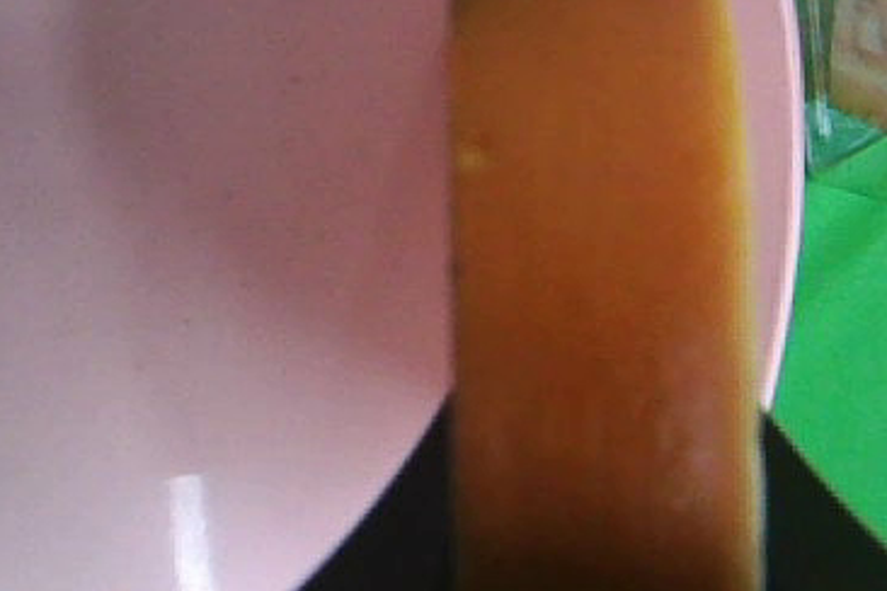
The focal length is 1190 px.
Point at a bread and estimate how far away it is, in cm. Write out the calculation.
Position in the image: (604, 410)
Edge pixels: (456, 325), (749, 318)
Span in the image = √((749 − 456)² + (325 − 318)²) = 293 px
True span ≈ 1.8 cm
Distance = focal length × true span / span in the image = 1190 × 1.8 / 293 = 7.3 cm
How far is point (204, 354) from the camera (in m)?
0.16
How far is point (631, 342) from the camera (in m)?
0.07
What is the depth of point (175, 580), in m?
0.16
